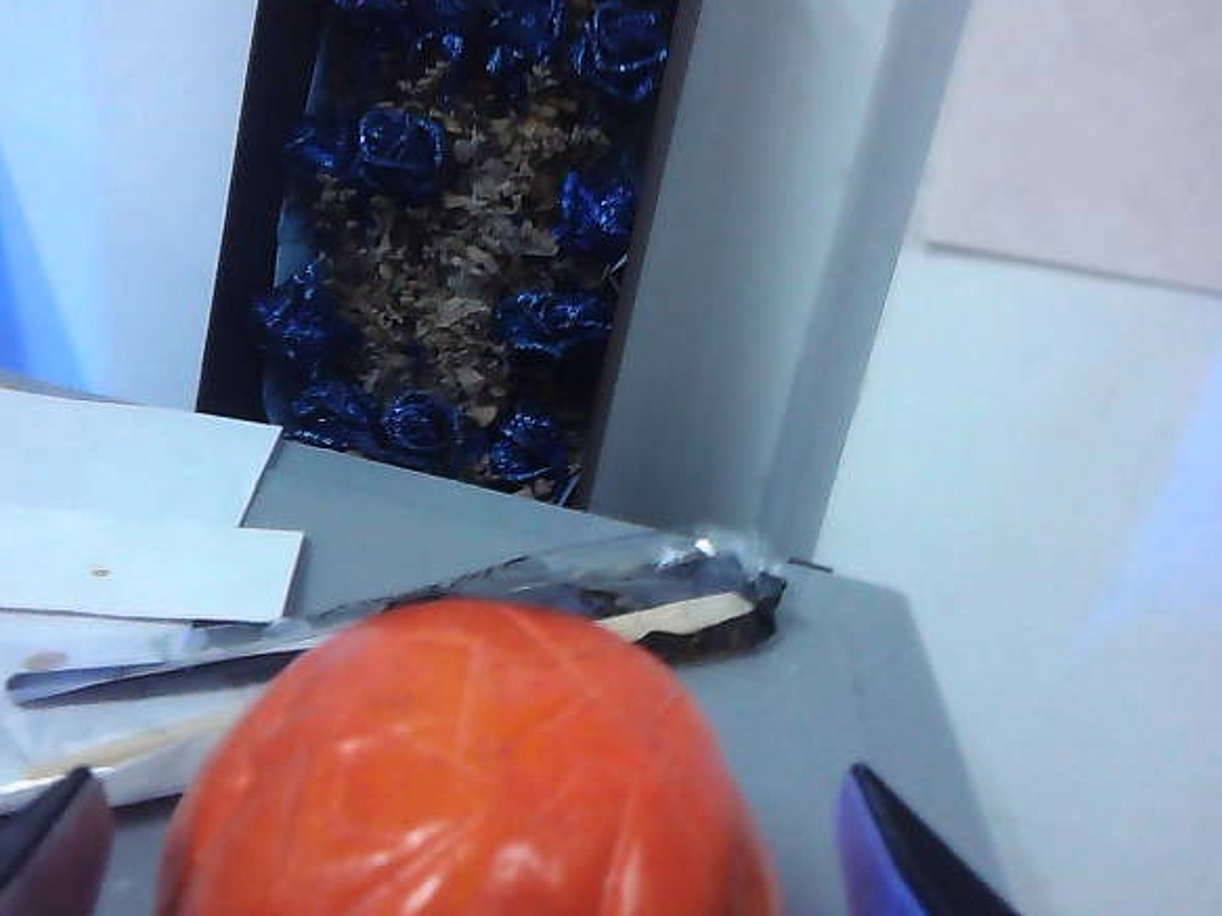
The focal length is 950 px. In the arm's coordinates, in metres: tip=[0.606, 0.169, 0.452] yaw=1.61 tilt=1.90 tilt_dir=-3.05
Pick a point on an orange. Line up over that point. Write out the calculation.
Orange: pixel (470, 759)
Spot straight below the gripper: (472, 794)
Error right in the picture ≈ 0.000 m
Error up in the picture ≈ 0.004 m
Picture right, in the arm's axes = (cos(yaw), sin(yaw)) = (cos(1.61), sin(1.61)) = (-0.039, 0.999)
Picture up, in the arm's axes = (-sin(yaw), cos(yaw)) = (-0.999, -0.039)
Move = error right × picture right + error up × picture up = 0.000 × (-0.039, 0.999) + 0.004 × (-0.999, -0.039) = (-0.004, 0.000) m
New position = tip + move = (0.606, 0.169) + (-0.004, 0.000) = (0.602, 0.169) m
Distance to move = √((-0.004)² + 0.000²) = 0.004 m
Already lined up (within 0.02 m)? 0.004 < 0.02, so yes
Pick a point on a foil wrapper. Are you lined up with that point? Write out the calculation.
Foil wrapper: pixel (600, 594)
Spot straight below the gripper: (472, 794)
Error right in the picture ≈ 0.025 m
Error up in the picture ≈ 0.153 m
Picture right, in the arm's axes = (cos(yaw), sin(yaw)) = (cos(1.61), sin(1.61)) = (-0.039, 0.999)
Picture up, in the arm's axes = (-sin(yaw), cos(yaw)) = (-0.999, -0.039)
Move = error right × picture right + error up × picture up = 0.025 × (-0.039, 0.999) + 0.153 × (-0.999, -0.039) = (-0.154, 0.019) m
New position = tip + move = (0.606, 0.169) + (-0.154, 0.019) = (0.452, 0.188) m
Distance to move = √((-0.154)² + 0.019²) = 0.155 m
Lined up (within 0.02 m)? 0.155 ≥ 0.02, so no
